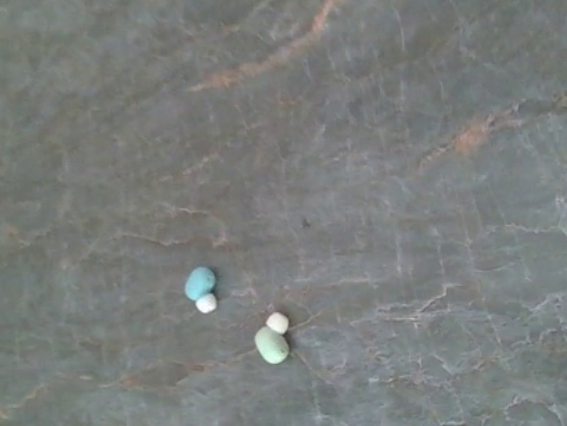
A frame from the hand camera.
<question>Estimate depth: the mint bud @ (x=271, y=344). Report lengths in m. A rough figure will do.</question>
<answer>0.29m</answer>
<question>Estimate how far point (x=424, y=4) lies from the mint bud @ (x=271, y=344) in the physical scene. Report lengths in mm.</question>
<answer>195mm</answer>
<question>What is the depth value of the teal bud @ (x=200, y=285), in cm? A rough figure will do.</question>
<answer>32cm</answer>
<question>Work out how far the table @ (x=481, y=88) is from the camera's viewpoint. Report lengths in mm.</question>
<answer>259mm</answer>
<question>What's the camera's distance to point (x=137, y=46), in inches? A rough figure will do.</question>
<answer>16in</answer>
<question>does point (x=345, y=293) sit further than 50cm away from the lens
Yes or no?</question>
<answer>no</answer>
